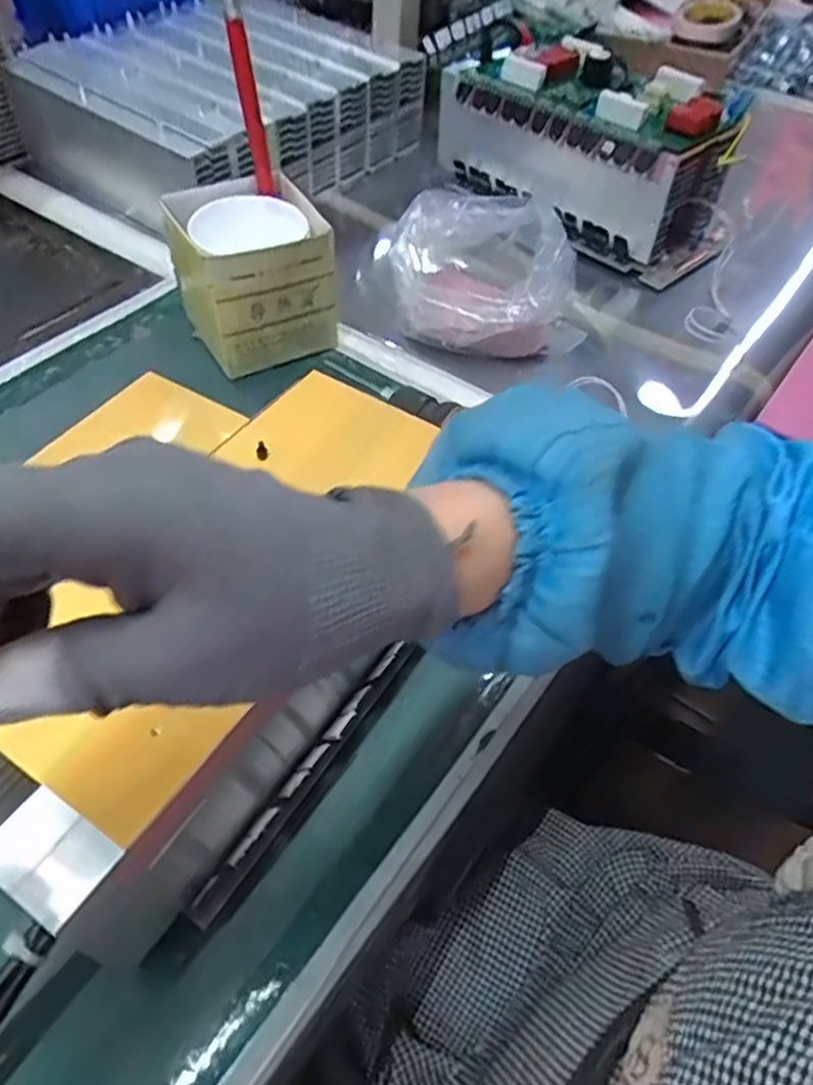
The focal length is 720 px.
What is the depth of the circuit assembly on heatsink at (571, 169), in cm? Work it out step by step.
Edge pixels: (438, 129), (716, 207)
True size ~ 29.8 cm
Size in the image = sqrt((716 - 438)**2 + (207 - 129)**2) = 289 px
Depth = focal length * true size / size in the image = 720 * 29.8 / 289 = 74.2 cm
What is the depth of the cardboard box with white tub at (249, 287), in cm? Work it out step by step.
Edge pixels: (232, 180), (276, 367)
True size ~ 16.3 cm
Size in the image = sqrt((276 - 232)**2 + (367 - 180)**2) = 192 px
Depth = focal length * true size / size in the image = 720 * 16.3 / 192 = 61.1 cm
